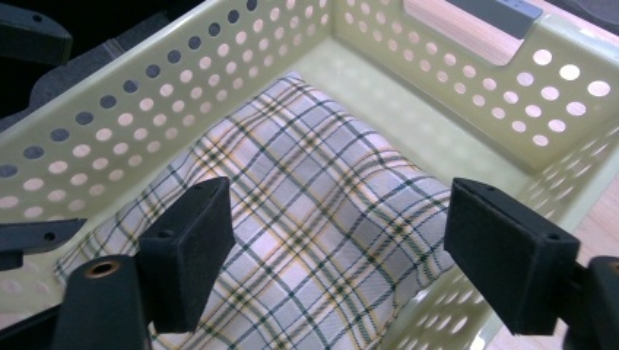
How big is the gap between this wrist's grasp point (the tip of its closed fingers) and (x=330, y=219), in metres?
0.050

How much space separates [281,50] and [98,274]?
8.62 inches

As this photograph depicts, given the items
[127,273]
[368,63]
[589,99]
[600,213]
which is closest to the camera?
[127,273]

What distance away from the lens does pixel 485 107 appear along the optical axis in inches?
8.37

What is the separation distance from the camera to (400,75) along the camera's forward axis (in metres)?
0.250

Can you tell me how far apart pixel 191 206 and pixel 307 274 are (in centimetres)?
9.9

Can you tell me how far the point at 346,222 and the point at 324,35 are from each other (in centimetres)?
18.4

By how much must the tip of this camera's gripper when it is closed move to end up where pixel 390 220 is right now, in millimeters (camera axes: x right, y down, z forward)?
(27, 14, 28)

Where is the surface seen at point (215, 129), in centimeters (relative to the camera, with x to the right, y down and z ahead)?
(-5.4, -2.6, 18.2)

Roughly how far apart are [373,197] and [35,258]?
19.3 cm

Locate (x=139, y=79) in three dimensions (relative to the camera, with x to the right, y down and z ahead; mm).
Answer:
(-97, -55, 181)

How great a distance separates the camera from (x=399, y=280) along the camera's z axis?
0.137 meters

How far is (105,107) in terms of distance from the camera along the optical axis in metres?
0.177

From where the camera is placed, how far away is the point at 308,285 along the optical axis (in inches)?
6.38

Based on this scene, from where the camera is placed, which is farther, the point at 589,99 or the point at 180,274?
the point at 589,99

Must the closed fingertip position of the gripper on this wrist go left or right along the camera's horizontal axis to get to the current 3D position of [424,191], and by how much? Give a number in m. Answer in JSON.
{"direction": "right", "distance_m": 0.042}

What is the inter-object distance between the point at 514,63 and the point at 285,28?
0.498 ft

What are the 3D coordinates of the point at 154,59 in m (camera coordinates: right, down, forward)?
(-0.088, -0.066, 0.179)

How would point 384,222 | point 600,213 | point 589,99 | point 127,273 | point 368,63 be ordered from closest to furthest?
1. point 127,273
2. point 384,222
3. point 589,99
4. point 600,213
5. point 368,63

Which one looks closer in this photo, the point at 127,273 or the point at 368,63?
the point at 127,273

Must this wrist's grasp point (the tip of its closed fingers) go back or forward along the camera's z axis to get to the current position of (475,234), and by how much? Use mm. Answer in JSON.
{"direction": "back", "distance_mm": 30}

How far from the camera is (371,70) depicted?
256 millimetres

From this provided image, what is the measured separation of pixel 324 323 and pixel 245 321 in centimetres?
4.3

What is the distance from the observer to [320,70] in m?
0.261

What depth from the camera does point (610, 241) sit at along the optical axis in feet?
0.625

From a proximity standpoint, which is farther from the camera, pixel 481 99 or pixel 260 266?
pixel 481 99

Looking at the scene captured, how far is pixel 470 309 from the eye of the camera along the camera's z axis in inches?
3.80
